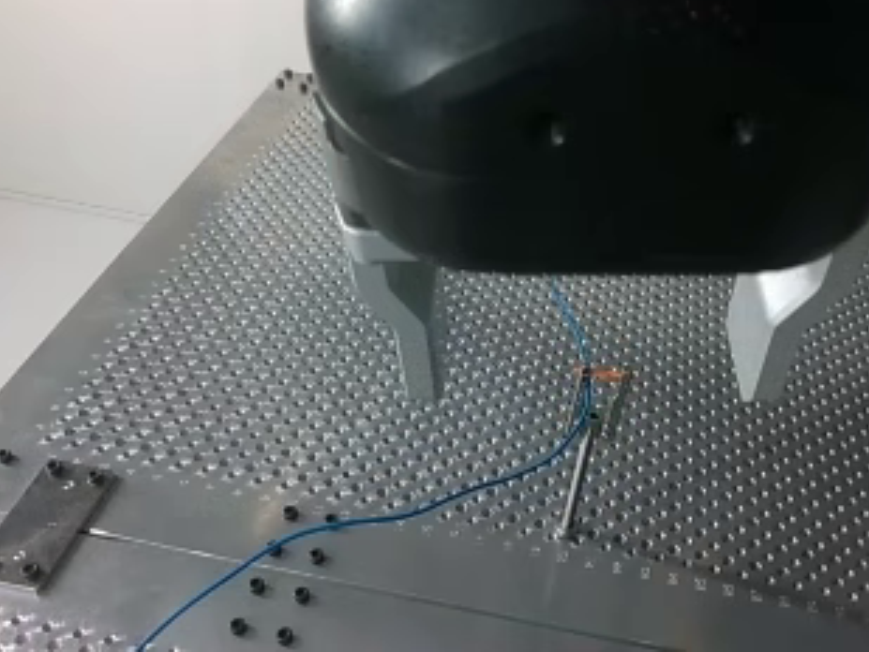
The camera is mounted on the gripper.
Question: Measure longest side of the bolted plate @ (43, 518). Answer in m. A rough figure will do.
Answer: 0.09

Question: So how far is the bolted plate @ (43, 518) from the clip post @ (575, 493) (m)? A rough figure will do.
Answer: 0.36

